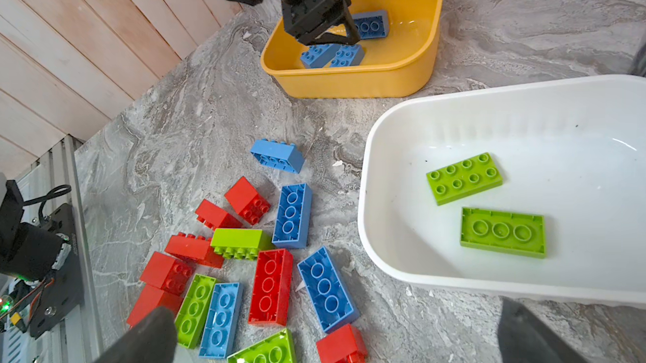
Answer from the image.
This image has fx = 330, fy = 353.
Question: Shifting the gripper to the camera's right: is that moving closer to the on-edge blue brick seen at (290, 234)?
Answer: No.

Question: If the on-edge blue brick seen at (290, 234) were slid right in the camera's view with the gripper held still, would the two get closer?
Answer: Yes.

